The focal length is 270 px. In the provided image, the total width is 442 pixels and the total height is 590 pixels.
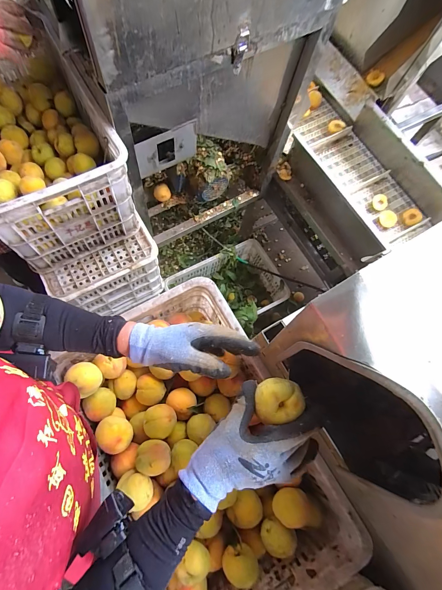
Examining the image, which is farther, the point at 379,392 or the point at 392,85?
the point at 392,85

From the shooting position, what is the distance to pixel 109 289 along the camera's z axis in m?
0.882

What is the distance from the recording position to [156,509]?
11.37 inches

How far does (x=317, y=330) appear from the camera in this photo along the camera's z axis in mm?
246

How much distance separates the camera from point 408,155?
129.5cm

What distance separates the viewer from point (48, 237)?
68.1 centimetres

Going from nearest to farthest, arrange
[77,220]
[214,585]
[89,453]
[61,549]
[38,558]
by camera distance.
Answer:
[38,558] < [61,549] < [89,453] < [214,585] < [77,220]

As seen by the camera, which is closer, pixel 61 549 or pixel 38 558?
pixel 38 558

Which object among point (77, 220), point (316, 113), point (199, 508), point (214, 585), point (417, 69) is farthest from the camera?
point (316, 113)

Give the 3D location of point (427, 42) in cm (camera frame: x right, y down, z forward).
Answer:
(74.6, -91.2, 121.5)

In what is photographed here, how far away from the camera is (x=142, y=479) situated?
44.7cm

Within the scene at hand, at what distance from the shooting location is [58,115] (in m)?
0.803

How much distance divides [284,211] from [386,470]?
1227 mm

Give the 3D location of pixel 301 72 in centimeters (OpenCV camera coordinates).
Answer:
(22.8, -65.1, 92.9)

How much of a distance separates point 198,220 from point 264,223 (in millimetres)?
694

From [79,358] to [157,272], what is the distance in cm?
52.3

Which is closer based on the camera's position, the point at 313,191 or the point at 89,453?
the point at 89,453

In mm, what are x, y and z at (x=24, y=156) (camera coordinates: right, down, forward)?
(-561, -384, 760)

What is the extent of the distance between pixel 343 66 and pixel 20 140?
1.421m

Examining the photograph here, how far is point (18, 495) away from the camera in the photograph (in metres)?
0.180

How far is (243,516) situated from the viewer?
1.575 feet

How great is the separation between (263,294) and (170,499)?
1314 mm

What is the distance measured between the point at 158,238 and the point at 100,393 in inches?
32.39
